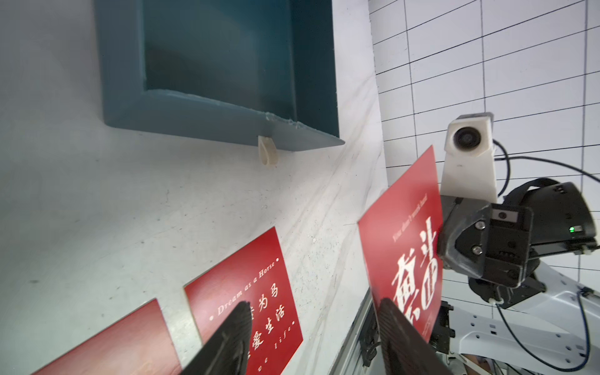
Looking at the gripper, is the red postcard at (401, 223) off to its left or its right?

Right

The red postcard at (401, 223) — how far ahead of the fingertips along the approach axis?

~0.028m

